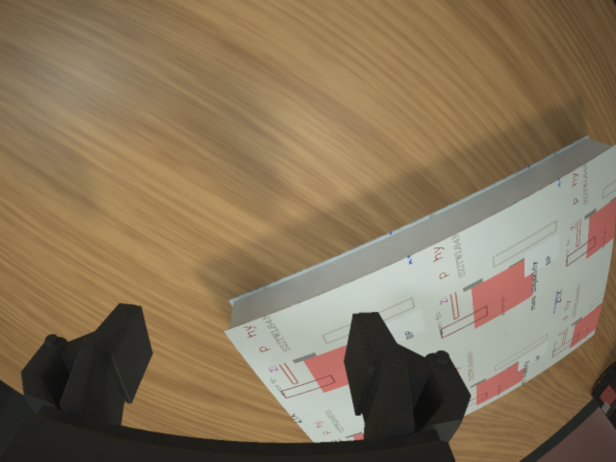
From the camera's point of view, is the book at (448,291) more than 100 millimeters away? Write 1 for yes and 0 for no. 1
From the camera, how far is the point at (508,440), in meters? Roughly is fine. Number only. 0.30
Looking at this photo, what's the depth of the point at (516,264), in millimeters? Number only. 144
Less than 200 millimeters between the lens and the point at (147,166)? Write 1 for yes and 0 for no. 1
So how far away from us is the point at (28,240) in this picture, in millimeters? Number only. 134
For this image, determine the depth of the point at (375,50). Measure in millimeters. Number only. 121
